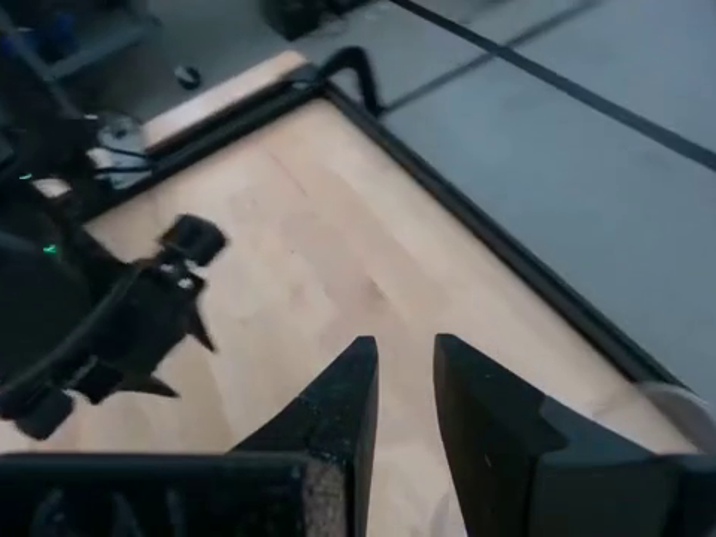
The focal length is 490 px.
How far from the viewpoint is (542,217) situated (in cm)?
156.0

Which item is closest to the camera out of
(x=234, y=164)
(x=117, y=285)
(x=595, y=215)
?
(x=117, y=285)

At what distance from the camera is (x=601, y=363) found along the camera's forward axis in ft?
1.26

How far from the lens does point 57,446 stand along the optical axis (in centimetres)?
46.8

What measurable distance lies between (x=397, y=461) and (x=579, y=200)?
4.660 ft

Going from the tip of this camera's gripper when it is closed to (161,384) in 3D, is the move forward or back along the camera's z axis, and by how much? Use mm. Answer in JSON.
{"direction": "forward", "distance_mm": 262}

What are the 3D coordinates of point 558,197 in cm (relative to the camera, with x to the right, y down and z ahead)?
(66.1, -23.3, 159.0)

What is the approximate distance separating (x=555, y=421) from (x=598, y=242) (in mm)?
1549

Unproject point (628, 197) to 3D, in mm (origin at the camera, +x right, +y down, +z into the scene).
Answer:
(856, -224, 1522)

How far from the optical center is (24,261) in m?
0.20

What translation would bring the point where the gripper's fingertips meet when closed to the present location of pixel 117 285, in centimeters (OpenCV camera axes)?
(-15.3, -0.9, 17.6)

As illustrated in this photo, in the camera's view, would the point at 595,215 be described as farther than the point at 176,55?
No

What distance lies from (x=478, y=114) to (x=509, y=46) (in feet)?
1.60

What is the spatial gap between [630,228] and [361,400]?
5.273 ft

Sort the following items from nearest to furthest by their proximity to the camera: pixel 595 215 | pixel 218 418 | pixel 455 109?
pixel 218 418, pixel 595 215, pixel 455 109

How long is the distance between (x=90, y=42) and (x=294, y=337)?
279.5 centimetres

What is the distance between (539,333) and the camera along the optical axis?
0.41 m

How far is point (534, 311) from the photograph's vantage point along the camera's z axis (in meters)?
0.43

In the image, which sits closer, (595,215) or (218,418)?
(218,418)

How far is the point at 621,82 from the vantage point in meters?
1.86

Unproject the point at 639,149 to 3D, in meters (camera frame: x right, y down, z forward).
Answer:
(0.954, -0.402, 1.632)

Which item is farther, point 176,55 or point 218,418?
point 176,55

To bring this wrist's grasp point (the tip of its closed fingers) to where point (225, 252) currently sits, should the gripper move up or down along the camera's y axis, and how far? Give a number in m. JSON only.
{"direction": "up", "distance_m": 0.038}

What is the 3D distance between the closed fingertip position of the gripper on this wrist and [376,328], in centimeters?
35.3

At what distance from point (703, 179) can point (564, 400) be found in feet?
4.88

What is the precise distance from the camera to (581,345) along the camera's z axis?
15.66 inches

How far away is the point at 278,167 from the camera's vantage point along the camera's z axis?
25.89 inches
